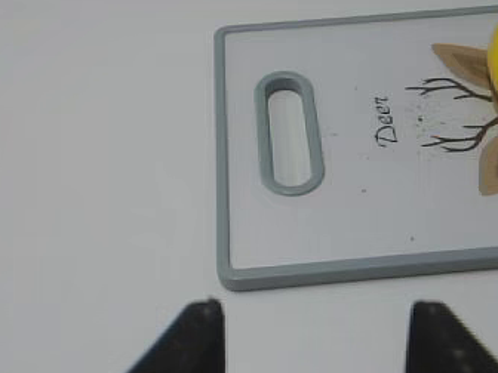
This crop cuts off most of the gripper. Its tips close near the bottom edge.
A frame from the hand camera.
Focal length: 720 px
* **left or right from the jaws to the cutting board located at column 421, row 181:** right
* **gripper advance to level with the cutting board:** 31.6 centimeters
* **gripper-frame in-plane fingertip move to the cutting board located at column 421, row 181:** 6.9 centimeters right / 9.5 centimeters down
